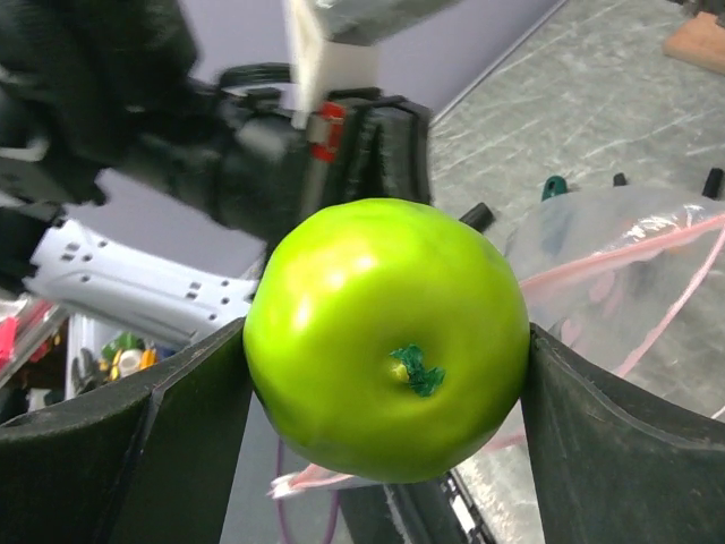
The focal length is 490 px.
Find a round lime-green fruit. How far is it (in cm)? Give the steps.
Location: (386, 334)
Edge pixels: (335, 471), (442, 212)
Span in pixels = √((442 - 335)² + (471 - 212)²) = 280 px
Physical span ≈ 6.6 cm
Depth = focal length × physical span / span in pixels = 490 × 6.6 / 280 = 11.6 cm
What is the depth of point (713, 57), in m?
0.501
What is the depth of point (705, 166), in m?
0.463
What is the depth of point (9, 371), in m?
1.156
